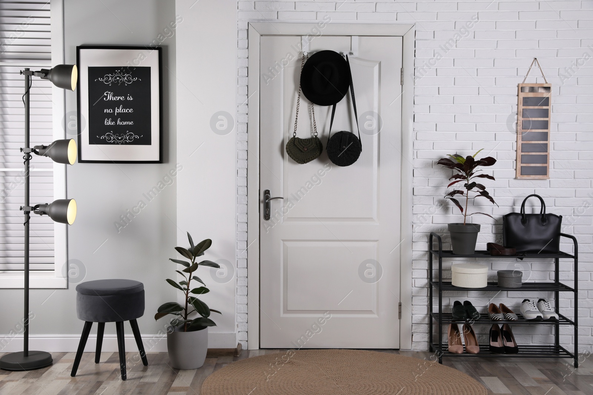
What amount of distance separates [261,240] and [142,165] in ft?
3.10

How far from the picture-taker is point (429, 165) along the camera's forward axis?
2881 millimetres

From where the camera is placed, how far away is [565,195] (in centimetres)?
286

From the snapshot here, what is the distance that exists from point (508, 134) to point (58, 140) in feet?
9.25

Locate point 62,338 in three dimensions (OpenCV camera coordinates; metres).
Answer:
(-1.56, 0.94, 2.87)

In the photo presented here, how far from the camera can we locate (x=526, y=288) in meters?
2.66

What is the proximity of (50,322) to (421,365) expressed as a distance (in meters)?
2.44

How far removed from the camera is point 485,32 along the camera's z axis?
2.83 meters

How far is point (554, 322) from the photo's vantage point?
2666 millimetres

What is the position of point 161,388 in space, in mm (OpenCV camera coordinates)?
(-728, 1026, 2312)

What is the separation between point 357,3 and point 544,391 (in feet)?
8.36

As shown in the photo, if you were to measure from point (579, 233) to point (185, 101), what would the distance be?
274 centimetres

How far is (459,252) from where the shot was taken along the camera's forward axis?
2693mm

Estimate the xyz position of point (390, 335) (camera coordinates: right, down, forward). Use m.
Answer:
(0.64, 0.93, 2.91)

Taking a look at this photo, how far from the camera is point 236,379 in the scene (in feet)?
7.86

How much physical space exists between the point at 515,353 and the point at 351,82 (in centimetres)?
202

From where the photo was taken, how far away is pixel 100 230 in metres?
2.90

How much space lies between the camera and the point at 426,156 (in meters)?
2.88
